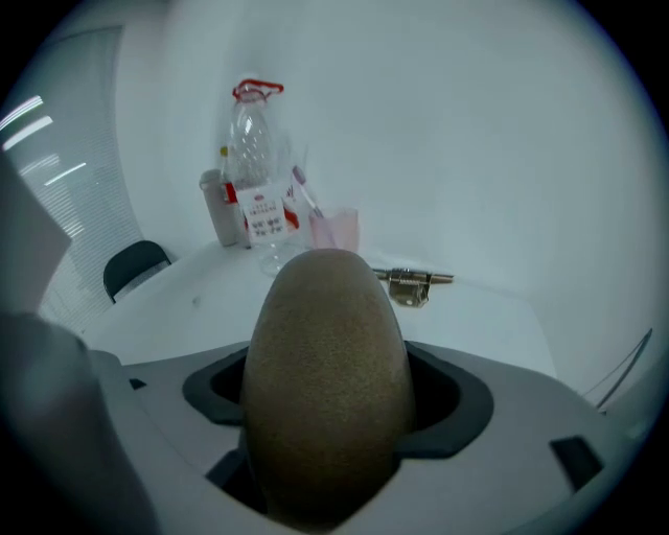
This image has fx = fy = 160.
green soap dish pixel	not in this picture
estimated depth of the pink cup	249 millimetres
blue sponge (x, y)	not in the image
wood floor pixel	not in frame
